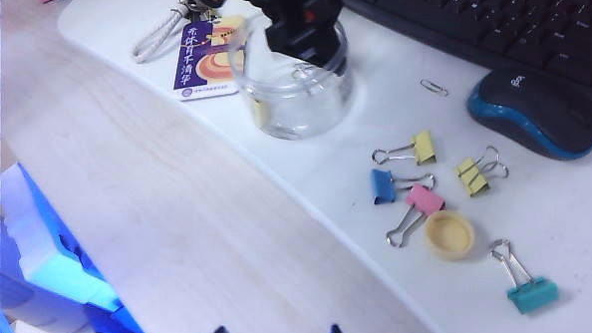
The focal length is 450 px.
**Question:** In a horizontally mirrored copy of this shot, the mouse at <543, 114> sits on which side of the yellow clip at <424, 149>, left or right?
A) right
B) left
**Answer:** B)

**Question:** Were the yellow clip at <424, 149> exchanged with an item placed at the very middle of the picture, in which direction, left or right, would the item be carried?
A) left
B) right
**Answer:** B)

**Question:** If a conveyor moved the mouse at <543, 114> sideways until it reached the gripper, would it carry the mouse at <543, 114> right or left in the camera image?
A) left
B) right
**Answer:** A)

